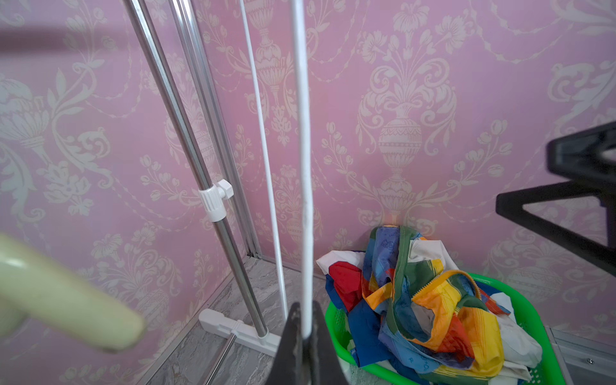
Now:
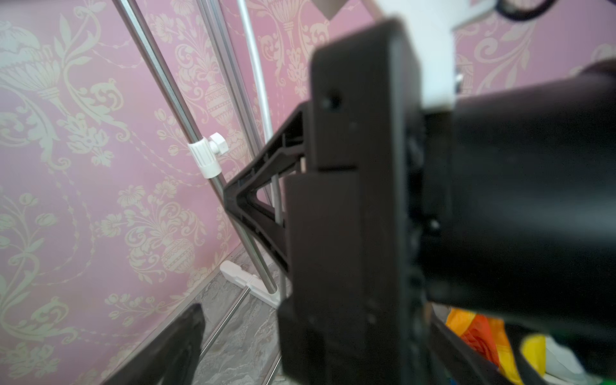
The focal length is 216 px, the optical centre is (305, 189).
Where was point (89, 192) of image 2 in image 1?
[61, 244]
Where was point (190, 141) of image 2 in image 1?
[201, 188]
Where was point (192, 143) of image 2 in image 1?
[204, 190]
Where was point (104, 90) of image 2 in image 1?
[92, 139]
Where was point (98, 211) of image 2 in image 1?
[67, 266]
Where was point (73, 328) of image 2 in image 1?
out of view
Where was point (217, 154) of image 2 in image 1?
[223, 198]
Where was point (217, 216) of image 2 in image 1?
[194, 262]
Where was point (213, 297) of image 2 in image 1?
[191, 353]
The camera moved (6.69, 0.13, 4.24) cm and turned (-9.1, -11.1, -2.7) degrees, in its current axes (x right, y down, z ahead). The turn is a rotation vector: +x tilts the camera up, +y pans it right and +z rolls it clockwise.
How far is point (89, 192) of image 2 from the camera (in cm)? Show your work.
Match in image 1: (61, 244)
Lens distortion: small
Without the rotation = (61, 244) rotated by (9.1, 11.1, 2.7) degrees = (142, 194)
Shift in x = 142 - 89 = 53 px
Pixels from centre = 142 - 305 = -163 px
Depth = (focal length · move right - pixels from centre · move ahead) / shift = (216 · 6.69 - (-163) · 4.24) / 53 = (1445.04 - (-691.12)) / 53 = 2136.16 / 53 = 40.3 cm
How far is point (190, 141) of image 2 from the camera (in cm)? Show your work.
Match in image 1: (201, 188)
Lens distortion: small
Without the rotation = (201, 188) rotated by (9.1, 11.1, 2.7) degrees = (249, 151)
Shift in x = 249 - 190 = 59 px
Pixels from centre = 249 - 305 = -56 px
Depth = (focal length · move right - pixels from centre · move ahead) / shift = (216 · 6.69 - (-56) · 4.24) / 59 = (1445.04 - (-237.44)) / 59 = 1682.48 / 59 = 28.5 cm
